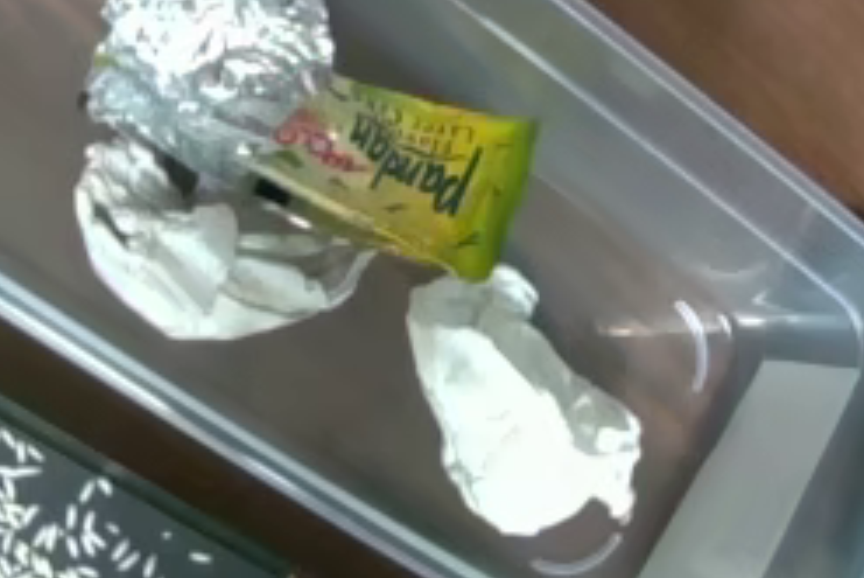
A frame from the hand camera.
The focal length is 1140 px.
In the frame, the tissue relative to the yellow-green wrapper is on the right.
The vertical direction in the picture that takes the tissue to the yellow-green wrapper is up.
